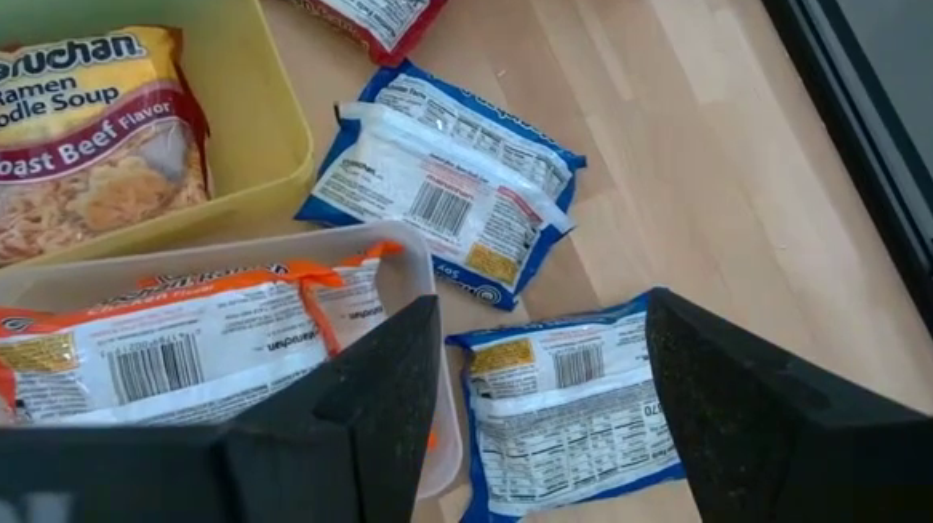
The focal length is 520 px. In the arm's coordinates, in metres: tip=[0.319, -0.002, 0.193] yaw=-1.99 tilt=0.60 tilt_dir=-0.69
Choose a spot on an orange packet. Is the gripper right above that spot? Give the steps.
Orange packet: pixel (173, 346)
Where the gripper would land: (446, 336)
Error right in the picture ≈ -0.116 m
Error up in the picture ≈ -0.006 m
Picture right, in the arm's axes = (cos(yaw), sin(yaw)) = (cos(-1.99), sin(-1.99)) = (-0.407, -0.913)
Picture up, in the arm's axes = (-sin(yaw), cos(yaw)) = (0.913, -0.407)
Move = error right * picture right + error up * picture up = -0.116 * (-0.407, -0.913) + (-0.006) * (0.913, -0.407) = (0.042, 0.108) m
Goal = tip + move = (0.319, -0.002) + (0.042, 0.108) = (0.361, 0.106) m
Distance to move = sqrt(0.042^2 + 0.108^2) = 0.116 m
Lined up (within 0.02 m)? 0.116 >= 0.02, so no
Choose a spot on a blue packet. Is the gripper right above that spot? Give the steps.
Blue packet: pixel (567, 403)
Where the gripper would land: (446, 336)
Error right in the picture ≈ 0.062 m
Error up in the picture ≈ -0.036 m
Picture right, in the arm's axes = (cos(yaw), sin(yaw)) = (cos(-1.99), sin(-1.99)) = (-0.407, -0.913)
Picture up, in the arm's axes = (-sin(yaw), cos(yaw)) = (0.913, -0.407)
Move = error right * picture right + error up * picture up = 0.062 * (-0.407, -0.913) + (-0.036) * (0.913, -0.407) = (-0.058, -0.042) m
Goal = tip + move = (0.319, -0.002) + (-0.058, -0.042) = (0.261, -0.044) m
Distance to move = sqrt((-0.058)^2 + (-0.042)^2) = 0.072 m
Lined up (within 0.02 m)? 0.072 >= 0.02, so no
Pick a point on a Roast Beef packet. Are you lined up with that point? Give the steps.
Roast Beef packet: pixel (79, 138)
Where the gripper would land: (446, 336)
Error right in the picture ≈ -0.184 m
Error up in the picture ≈ 0.091 m
Picture right, in the arm's axes = (cos(yaw), sin(yaw)) = (cos(-1.99), sin(-1.99)) = (-0.407, -0.913)
Picture up, in the arm's axes = (-sin(yaw), cos(yaw)) = (0.913, -0.407)
Move = error right * picture right + error up * picture up = -0.184 * (-0.407, -0.913) + 0.091 * (0.913, -0.407) = (0.158, 0.131) m
Goal = tip + move = (0.319, -0.002) + (0.158, 0.131) = (0.477, 0.129) m
Distance to move = sqrt(0.158^2 + 0.131^2) = 0.205 m
Lined up (within 0.02 m)? 0.205 >= 0.02, so no
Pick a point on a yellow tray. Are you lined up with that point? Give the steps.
Yellow tray: pixel (264, 99)
Where the gripper would land: (446, 336)
Error right in the picture ≈ -0.108 m
Error up in the picture ≈ 0.126 m
Picture right, in the arm's axes = (cos(yaw), sin(yaw)) = (cos(-1.99), sin(-1.99)) = (-0.407, -0.913)
Picture up, in the arm's axes = (-sin(yaw), cos(yaw)) = (0.913, -0.407)
Move = error right * picture right + error up * picture up = -0.108 * (-0.407, -0.913) + 0.126 * (0.913, -0.407) = (0.159, 0.047) m
Goal = tip + move = (0.319, -0.002) + (0.159, 0.047) = (0.478, 0.045) m
Distance to move = sqrt(0.159^2 + 0.047^2) = 0.166 m
Lined up (within 0.02 m)? 0.166 >= 0.02, so no
